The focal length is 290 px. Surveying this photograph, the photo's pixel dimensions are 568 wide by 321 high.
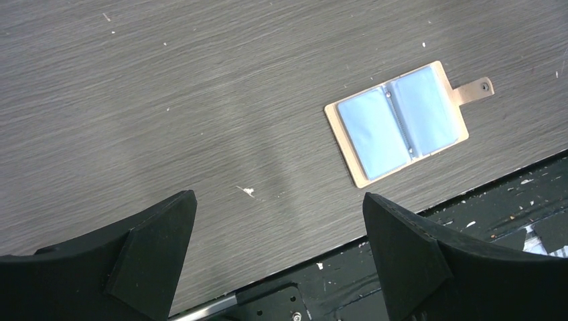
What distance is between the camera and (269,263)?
332 mm

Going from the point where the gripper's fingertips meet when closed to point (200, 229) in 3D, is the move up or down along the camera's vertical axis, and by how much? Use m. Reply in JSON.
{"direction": "down", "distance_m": 0.059}

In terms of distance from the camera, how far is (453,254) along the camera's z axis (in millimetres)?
71

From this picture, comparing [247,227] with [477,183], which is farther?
[477,183]

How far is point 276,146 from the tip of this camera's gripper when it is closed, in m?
0.186

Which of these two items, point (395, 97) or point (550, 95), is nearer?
point (395, 97)

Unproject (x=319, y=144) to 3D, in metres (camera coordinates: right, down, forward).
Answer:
(0.042, -0.019, 0.338)

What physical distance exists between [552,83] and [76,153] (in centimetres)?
58.3

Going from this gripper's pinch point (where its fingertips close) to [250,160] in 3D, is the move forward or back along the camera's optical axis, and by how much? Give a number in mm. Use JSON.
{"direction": "forward", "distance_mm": 180}

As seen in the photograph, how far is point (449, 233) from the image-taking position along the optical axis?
90 millimetres

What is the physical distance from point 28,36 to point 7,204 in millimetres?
180

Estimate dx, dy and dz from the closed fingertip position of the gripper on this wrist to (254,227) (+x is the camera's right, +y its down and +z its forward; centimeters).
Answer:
(-3.1, 5.8, 18.1)

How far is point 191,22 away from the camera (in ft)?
1.061

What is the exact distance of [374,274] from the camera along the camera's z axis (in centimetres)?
34.5

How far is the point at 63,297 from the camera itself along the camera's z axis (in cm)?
6.0

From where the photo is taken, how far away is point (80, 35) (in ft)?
1.019

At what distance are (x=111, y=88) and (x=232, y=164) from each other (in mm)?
155

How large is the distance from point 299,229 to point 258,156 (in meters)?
0.097

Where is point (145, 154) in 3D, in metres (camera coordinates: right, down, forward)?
(-0.152, -0.008, 0.317)

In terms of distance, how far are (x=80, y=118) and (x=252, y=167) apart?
194 mm

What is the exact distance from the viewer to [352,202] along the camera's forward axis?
1.123 ft

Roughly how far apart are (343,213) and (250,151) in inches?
5.14

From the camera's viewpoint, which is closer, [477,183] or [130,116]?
[130,116]

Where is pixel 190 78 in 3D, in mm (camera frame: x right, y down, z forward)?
(-104, -93, 323)

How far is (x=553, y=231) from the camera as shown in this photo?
366mm
